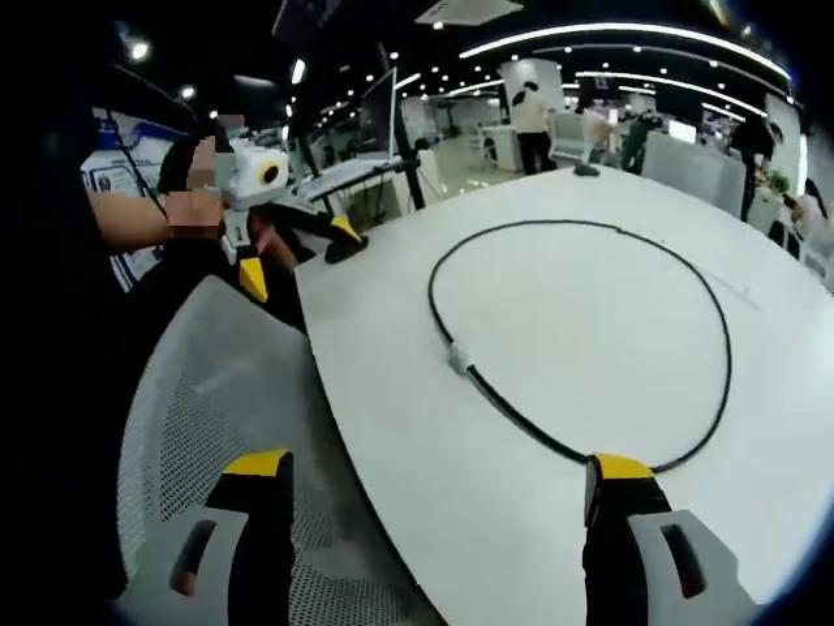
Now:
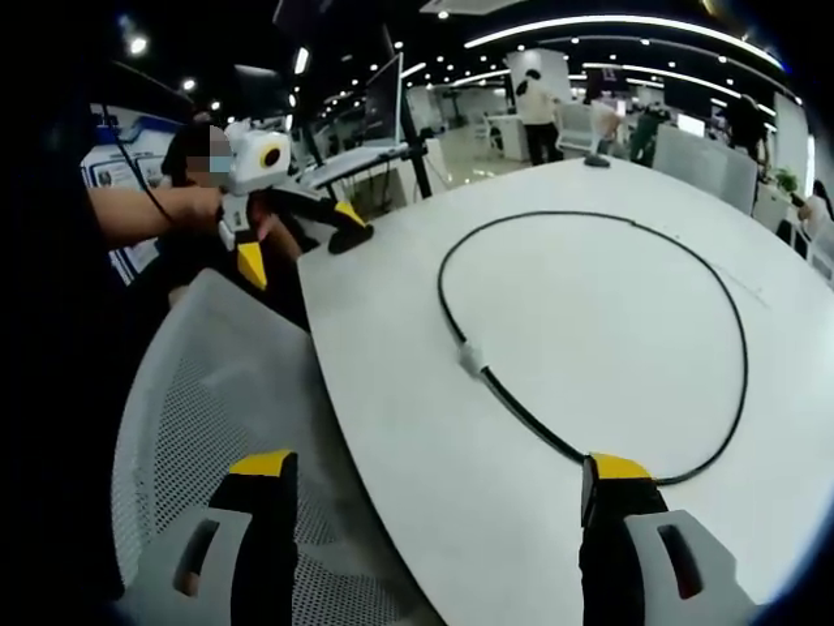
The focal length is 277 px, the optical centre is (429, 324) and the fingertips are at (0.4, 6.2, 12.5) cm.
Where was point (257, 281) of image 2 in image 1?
[258, 294]
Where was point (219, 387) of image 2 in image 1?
[219, 390]
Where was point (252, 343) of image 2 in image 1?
[250, 346]
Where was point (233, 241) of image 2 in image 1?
[235, 256]
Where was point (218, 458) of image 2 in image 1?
[216, 458]
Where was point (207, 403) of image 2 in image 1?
[207, 405]
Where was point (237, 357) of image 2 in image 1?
[236, 360]
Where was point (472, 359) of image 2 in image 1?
[458, 359]
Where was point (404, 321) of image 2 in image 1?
[396, 326]
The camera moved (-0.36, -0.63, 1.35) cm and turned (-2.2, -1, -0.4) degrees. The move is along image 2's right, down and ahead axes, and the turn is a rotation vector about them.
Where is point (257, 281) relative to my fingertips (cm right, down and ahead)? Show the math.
Match in image 1: (258, 294)
Lens distortion: too large to triangulate
Depth by eye ~ 20.8 cm
Right of the camera ~ -15.2 cm
Down from the camera ~ -3.9 cm
From the fingertips = (right, down, depth) - fingertips = (-15.2, -3.9, 20.8) - (0.4, 6.2, 12.5) = (-15.6, -10.1, 8.3) cm
If I closed now, would that point be between the fingertips? no
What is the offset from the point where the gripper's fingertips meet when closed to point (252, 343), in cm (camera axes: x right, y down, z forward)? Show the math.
Match in image 1: (250, 346)
Lens distortion: too large to triangulate
Depth by eye ~ 26.0 cm
Right of the camera ~ -19.6 cm
Down from the camera ~ 2.1 cm
From the fingertips = (right, down, depth) - fingertips = (-19.6, 2.1, 26.0) - (0.4, 6.2, 12.5) = (-20.0, -4.1, 13.5) cm
If I closed now, would that point be between the fingertips? no
